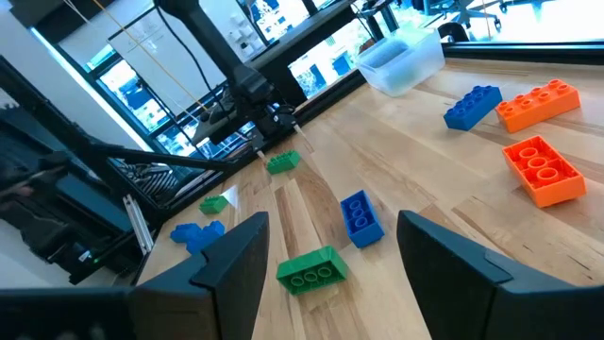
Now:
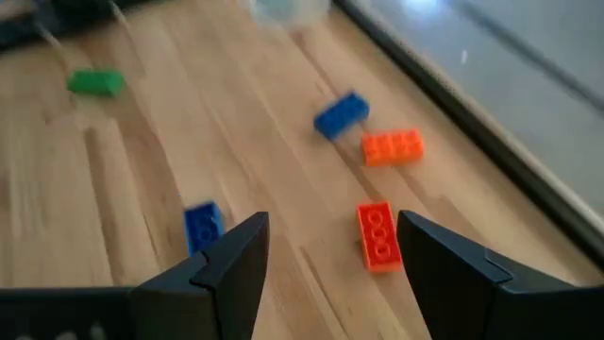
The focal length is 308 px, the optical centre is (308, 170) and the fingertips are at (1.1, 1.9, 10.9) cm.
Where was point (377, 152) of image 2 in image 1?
[515, 109]
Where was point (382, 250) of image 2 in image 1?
[548, 175]
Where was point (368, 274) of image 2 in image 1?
[540, 210]
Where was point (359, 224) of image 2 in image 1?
[510, 164]
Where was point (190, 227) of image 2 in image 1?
[345, 209]
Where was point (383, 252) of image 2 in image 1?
[550, 176]
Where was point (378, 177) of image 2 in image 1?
[529, 134]
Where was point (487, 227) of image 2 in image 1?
out of view
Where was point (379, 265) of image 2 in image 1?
[548, 186]
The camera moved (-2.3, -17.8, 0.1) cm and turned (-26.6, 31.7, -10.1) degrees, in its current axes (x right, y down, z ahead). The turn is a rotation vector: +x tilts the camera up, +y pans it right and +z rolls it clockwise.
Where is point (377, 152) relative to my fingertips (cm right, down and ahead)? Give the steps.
Match in image 1: (515, 109)
Lens distortion: small
Corrected for the turn = (515, 109) rotated by (26.6, -31.7, 10.1) degrees = (354, -13)
Parallax in y = -13 - 152 = -165 px
Pixels from centre = -13 - 170 = -183 px
Depth = (focal length × move down - pixels from centre × move ahead) / parallax = (308 × (-17.8) - (-183) × 0.1) / (-165) = (-5482.4 - (-18.3)) / (-165) = -5464.1 / (-165) = 33.1 cm
Right of the camera = (x - centre x) × depth / focal length = (377 - 308) × 33.1 / 308 = 7.4 cm
Down from the camera = (y - centre y) × depth / focal length = (152 - 170) × 33.1 / 308 = -1.9 cm
From the fingertips = (right, down, depth) - fingertips = (7.4, -1.9, 33.1) - (1.1, 1.9, 10.9) = (6.3, -3.8, 22.2) cm
Between the fingers? no
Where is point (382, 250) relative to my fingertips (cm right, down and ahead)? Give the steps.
Match in image 1: (548, 175)
Lens distortion: small
Corrected for the turn = (548, 175) rotated by (26.6, -31.7, 10.1) degrees = (356, 59)
Parallax in y = 59 - 250 = -191 px
Pixels from centre = 59 - 170 = -111 px
Depth = (focal length × move down - pixels from centre × move ahead) / parallax = (308 × (-17.8) - (-111) × 0.1) / (-191) = (-5482.4 - (-11.1)) / (-191) = -5471.3 / (-191) = 28.6 cm
Right of the camera = (x - centre x) × depth / focal length = (382 - 308) × 28.6 / 308 = 6.9 cm
Down from the camera = (y - centre y) × depth / focal length = (250 - 170) × 28.6 / 308 = 7.4 cm
From the fingertips = (right, down, depth) - fingertips = (6.9, 7.4, 28.6) - (1.1, 1.9, 10.9) = (5.8, 5.5, 17.7) cm
Between the fingers? no
